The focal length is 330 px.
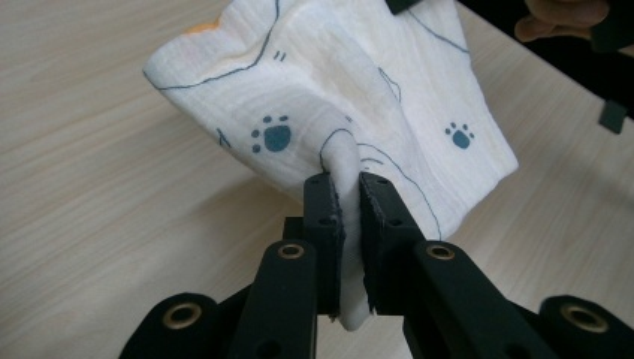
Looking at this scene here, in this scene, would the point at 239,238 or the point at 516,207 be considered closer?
the point at 239,238

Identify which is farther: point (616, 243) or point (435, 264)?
point (616, 243)

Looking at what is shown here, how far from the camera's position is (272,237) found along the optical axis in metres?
0.207

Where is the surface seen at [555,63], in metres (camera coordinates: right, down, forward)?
(0.281, -0.137, 0.380)

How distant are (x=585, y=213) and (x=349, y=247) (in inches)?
10.60

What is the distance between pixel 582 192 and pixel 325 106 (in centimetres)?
27.5

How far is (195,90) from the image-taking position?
0.377 feet

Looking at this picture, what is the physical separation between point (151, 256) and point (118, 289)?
0.90 inches

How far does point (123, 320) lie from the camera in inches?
6.71

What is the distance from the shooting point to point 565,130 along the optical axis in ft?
1.011

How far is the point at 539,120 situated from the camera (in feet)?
1.011

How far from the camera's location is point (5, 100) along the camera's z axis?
0.220m

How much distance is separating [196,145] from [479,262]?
0.700 feet

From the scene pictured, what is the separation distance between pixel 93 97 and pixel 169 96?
160 mm

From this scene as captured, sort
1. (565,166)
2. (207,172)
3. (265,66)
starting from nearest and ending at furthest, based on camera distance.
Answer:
1. (265,66)
2. (207,172)
3. (565,166)

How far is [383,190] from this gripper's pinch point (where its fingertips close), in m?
0.024

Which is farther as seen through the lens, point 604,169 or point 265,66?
point 604,169

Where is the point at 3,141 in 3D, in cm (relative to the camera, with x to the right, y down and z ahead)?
(-20.1, -2.5, 20.7)

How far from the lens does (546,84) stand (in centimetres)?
33.8

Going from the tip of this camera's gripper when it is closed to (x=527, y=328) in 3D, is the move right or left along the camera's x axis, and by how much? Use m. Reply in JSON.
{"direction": "right", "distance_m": 0.022}

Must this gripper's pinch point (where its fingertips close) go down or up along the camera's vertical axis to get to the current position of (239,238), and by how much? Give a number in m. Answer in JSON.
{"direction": "down", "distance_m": 0.029}

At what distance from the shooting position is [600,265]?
0.241m

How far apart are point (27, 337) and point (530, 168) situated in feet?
1.171

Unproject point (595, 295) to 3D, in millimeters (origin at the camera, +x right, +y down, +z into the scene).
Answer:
(197, 82, 228)

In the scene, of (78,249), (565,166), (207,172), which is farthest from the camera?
(565,166)

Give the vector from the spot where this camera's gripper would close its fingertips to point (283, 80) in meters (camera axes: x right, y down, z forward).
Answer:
(-0.023, -0.046, 0.012)

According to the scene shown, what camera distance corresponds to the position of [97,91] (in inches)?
9.30
